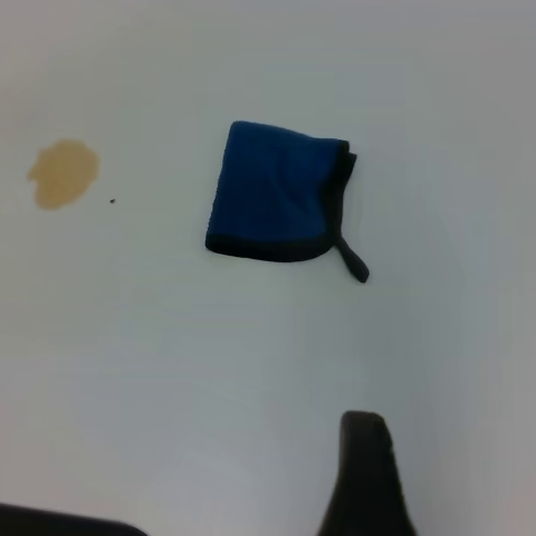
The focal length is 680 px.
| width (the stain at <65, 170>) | 5.5 cm |
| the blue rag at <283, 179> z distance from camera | 56.0 cm |
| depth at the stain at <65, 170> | 57.7 cm |
